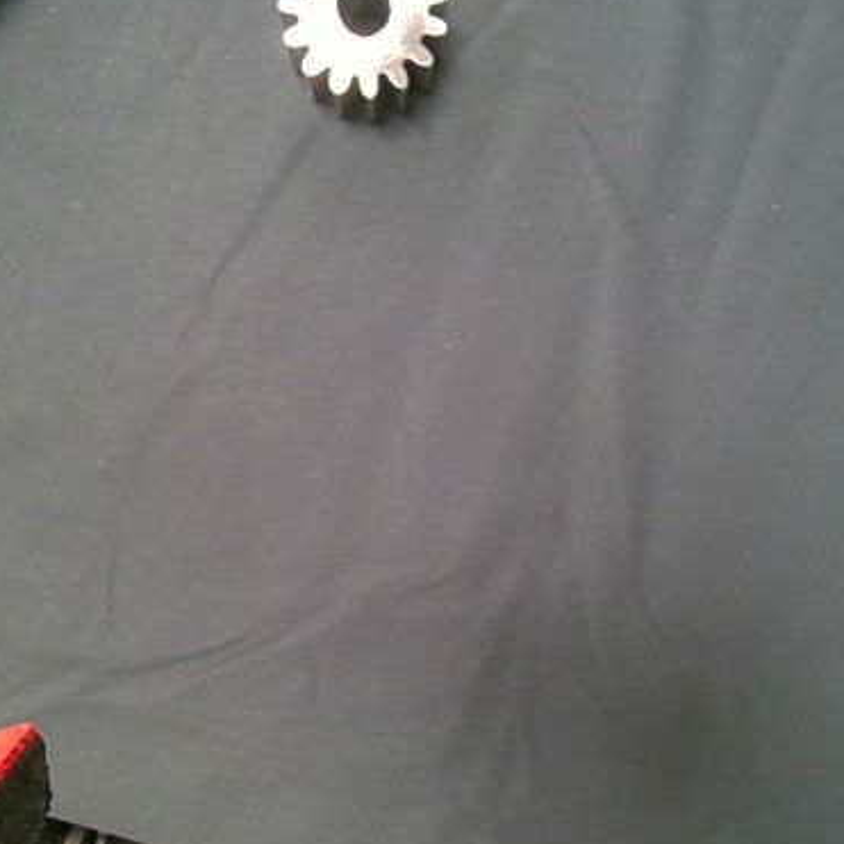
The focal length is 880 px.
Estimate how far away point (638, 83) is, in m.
0.296
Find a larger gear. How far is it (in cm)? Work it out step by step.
Pixel: (362, 39)
Endpoints: (292, 54), (437, 54)
Size in the image = 437 − 292 = 145 px
Actual size ≈ 4.6 cm
Depth = focal length × actual size ÷ size in the image = 880 × 4.6 ÷ 145 = 27.9 cm
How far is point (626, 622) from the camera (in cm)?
33.7
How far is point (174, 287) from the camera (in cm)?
30.7
